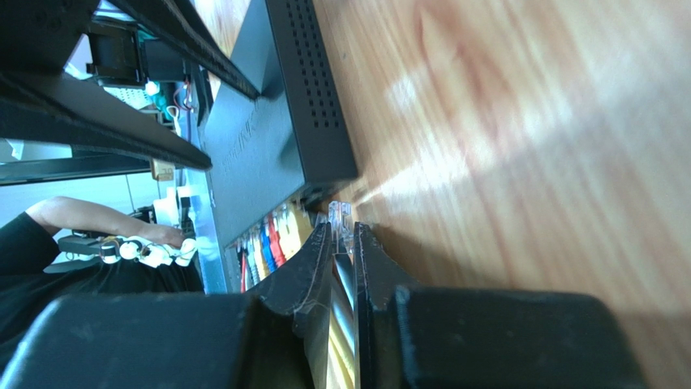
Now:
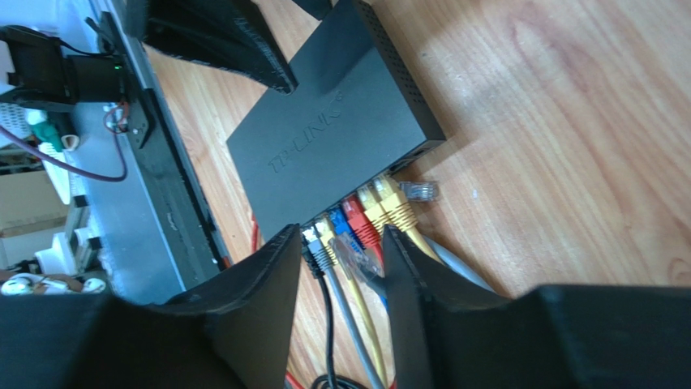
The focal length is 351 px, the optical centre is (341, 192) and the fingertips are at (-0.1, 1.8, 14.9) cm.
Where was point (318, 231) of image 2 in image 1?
[253, 246]
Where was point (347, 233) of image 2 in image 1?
[269, 258]
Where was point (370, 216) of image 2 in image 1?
[283, 248]
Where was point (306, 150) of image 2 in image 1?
[238, 158]
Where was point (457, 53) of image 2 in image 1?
[369, 57]
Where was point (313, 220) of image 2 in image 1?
[248, 233]
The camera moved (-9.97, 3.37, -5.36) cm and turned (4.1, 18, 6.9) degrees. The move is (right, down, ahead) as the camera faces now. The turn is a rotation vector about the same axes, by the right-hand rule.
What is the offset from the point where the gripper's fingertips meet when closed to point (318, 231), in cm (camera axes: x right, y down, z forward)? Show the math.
Same point in image 1: (253, 246)
Lens distortion: small
With the camera's turn undone = (253, 246) rotated by (-4.1, -18, -6.9) degrees = (129, 301)
Parallax in x = 129 - 318 = -189 px
Pixels from centre = 129 - 341 = -212 px
Depth = (focal length × move right - pixels from centre × move ahead) / parallax = (351 × (-9.97) - (-212) × (-5.36)) / (-189) = (-3499.47 - 1136.32) / (-189) = -4635.79 / (-189) = 24.5 cm
Right of the camera = (x - centre x) × depth / focal length = (318 - 341) × 24.5 / 351 = -1.6 cm
Down from the camera = (y - centre y) × depth / focal length = (231 - 192) × 24.5 / 351 = 2.7 cm
From the fingertips = (right, down, depth) - fingertips = (-1.6, 2.7, 24.5) - (-0.1, 1.8, 14.9) = (-1.5, 0.9, 9.6) cm
Is that point where the fingertips would close? no
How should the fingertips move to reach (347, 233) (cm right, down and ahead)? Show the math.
Same point in image 1: (269, 258)
Lens distortion: small
With the camera's turn undone = (269, 258) rotated by (-4.1, -18, -6.9) degrees = (151, 311)
Parallax in x = 151 - 347 = -196 px
Pixels from centre = 151 - 341 = -190 px
Depth = (focal length × move right - pixels from centre × move ahead) / parallax = (351 × (-9.97) - (-190) × (-5.36)) / (-196) = (-3499.47 - 1018.4) / (-196) = -4517.87 / (-196) = 23.1 cm
Right of the camera = (x - centre x) × depth / focal length = (347 - 341) × 23.1 / 351 = 0.4 cm
Down from the camera = (y - centre y) × depth / focal length = (233 - 192) × 23.1 / 351 = 2.7 cm
From the fingertips = (right, down, depth) - fingertips = (0.4, 2.7, 23.1) - (-0.1, 1.8, 14.9) = (0.5, 0.9, 8.2) cm
Is that point where the fingertips would close? no
